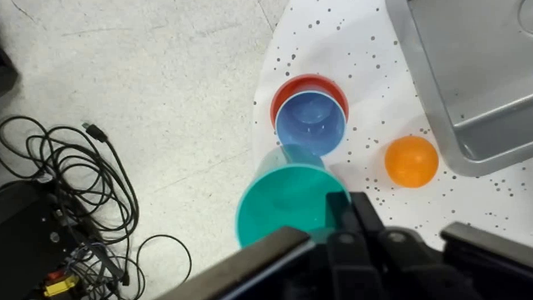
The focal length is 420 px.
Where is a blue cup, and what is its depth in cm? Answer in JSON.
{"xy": [311, 115], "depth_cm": 30.8}
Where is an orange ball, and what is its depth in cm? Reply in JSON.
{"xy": [411, 156], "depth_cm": 32.4}
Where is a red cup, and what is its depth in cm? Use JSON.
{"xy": [308, 81], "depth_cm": 30.1}
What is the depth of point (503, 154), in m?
0.34
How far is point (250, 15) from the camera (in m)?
0.85
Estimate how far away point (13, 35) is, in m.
0.92
